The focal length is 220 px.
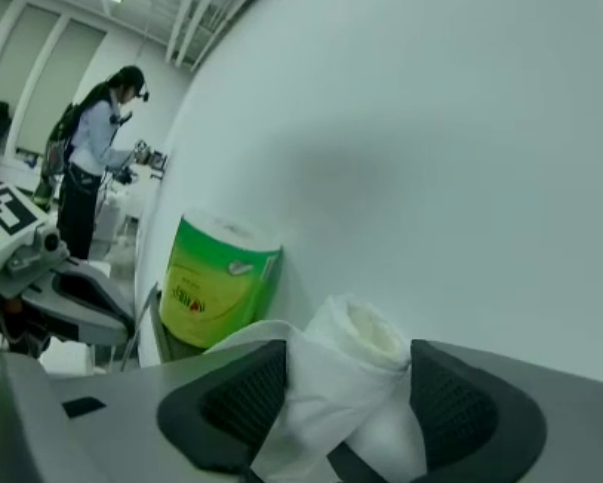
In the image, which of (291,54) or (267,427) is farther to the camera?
(291,54)

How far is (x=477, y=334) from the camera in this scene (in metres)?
0.089

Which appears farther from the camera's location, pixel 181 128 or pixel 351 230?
pixel 181 128

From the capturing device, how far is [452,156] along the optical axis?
112 mm

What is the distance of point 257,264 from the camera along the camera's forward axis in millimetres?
189

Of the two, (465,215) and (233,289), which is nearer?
(465,215)

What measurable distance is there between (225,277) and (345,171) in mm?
131

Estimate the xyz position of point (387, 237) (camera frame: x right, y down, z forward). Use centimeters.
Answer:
(5.6, -0.2, 14.0)

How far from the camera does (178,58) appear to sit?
254.2 cm

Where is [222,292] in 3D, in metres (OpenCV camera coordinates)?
(-0.065, 0.042, 0.183)

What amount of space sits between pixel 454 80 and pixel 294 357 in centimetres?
20.1

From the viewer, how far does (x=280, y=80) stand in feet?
1.066

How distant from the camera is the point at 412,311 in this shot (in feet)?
0.390

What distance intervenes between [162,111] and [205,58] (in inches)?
40.94

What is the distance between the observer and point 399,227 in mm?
134

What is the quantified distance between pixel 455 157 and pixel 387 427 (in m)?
0.180

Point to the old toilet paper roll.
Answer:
[356,335]

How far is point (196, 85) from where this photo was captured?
177.0 cm
